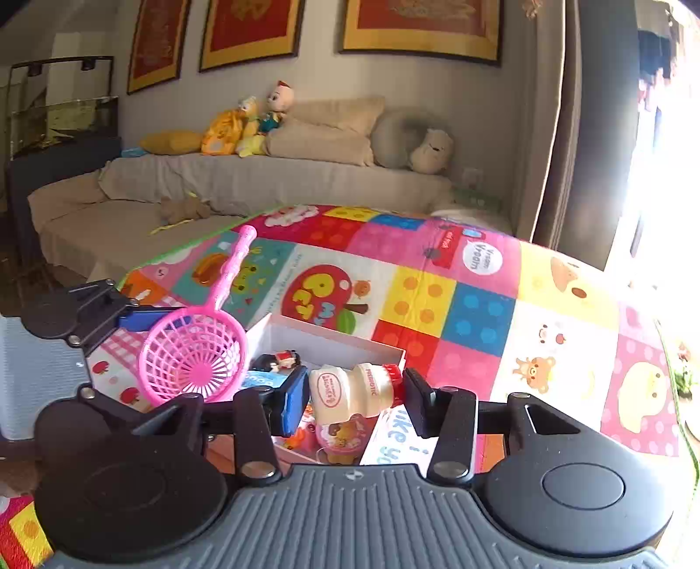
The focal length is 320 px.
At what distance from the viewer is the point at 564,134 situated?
1.913ft

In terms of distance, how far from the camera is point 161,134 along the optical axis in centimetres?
144.7

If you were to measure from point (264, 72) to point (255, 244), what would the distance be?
1.234m

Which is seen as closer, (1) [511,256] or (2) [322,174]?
(1) [511,256]

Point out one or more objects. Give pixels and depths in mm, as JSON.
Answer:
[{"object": "play mat", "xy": [481, 315], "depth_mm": 472}, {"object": "probiotic drink bottle", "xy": [350, 391], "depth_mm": 121}]

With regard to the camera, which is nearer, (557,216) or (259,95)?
(557,216)

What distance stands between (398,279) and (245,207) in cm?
105.6

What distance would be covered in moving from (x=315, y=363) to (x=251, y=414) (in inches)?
14.77

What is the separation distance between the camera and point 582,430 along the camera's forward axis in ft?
0.203

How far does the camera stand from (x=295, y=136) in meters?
1.202

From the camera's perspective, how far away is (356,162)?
3.769ft

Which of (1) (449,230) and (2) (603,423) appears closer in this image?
(2) (603,423)

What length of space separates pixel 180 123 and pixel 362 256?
5.849 ft

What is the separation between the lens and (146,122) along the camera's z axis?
1681mm

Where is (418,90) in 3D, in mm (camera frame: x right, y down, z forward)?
(259, -831, 1111)

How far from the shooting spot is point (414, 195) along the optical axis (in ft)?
3.598

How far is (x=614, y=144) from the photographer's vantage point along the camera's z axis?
2.140ft

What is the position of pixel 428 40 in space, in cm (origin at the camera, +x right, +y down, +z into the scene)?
(29.9, -102.8, 99.0)
